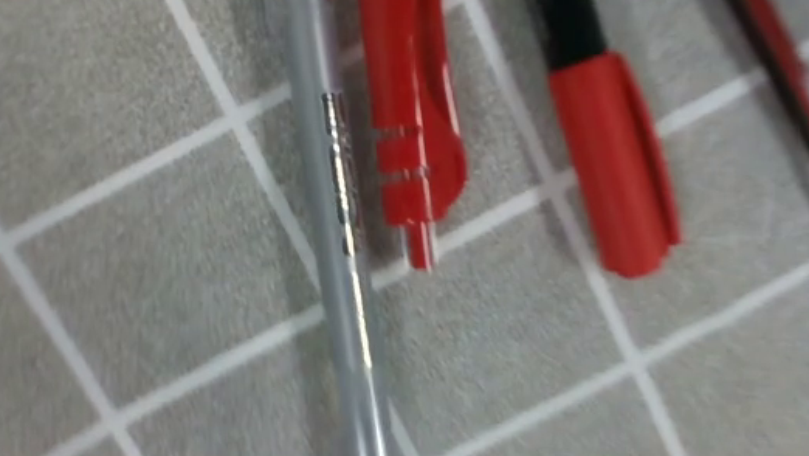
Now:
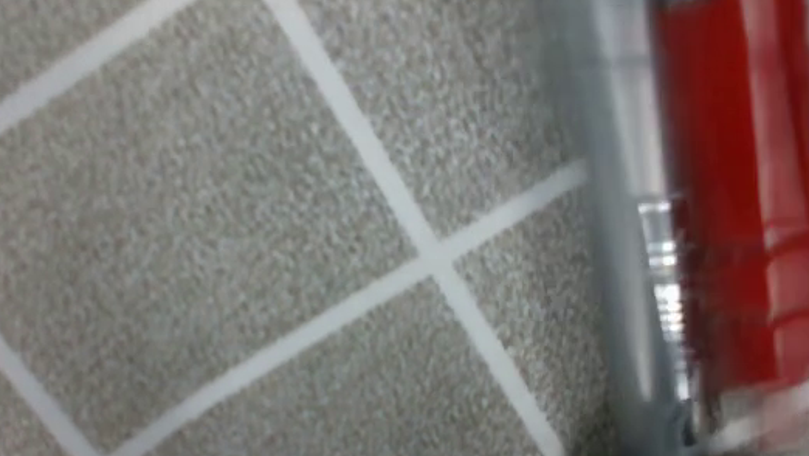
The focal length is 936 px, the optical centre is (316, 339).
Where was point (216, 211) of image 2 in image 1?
[95, 73]
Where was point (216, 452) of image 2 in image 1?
[83, 242]
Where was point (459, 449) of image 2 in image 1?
[246, 253]
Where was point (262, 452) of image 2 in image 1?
[115, 245]
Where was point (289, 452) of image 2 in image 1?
[133, 246]
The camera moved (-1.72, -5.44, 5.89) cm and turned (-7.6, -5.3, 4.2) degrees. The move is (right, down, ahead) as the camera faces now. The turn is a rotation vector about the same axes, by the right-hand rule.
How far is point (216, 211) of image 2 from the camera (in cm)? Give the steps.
Same point in image 1: (95, 73)
Lens distortion: small
With the camera's turn undone = (95, 73) rotated by (7.6, 5.3, -4.2) degrees = (153, -46)
Shift in y = -46 - 211 = -257 px
Pixels from centre = -46 - 339 = -385 px
Depth = (focal length · move down - pixels from centre · move ahead) / shift = (936 · (-5.44) - (-385) · 5.89) / (-257) = (-5091.84 - (-2267.65)) / (-257) = -2824.19 / (-257) = 11.0 cm
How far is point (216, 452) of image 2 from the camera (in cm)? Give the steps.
Same point in image 1: (83, 242)
Lens distortion: small
With the camera's turn undone = (83, 242) rotated by (7.6, 5.3, -4.2) degrees = (158, 132)
Shift in y = 132 - 452 = -320 px
Pixels from centre = 132 - 339 = -207 px
Depth = (focal length · move down - pixels from centre · move ahead) / shift = (936 · (-5.44) - (-207) · 5.89) / (-320) = (-5091.84 - (-1219.23)) / (-320) = -3872.61 / (-320) = 12.1 cm
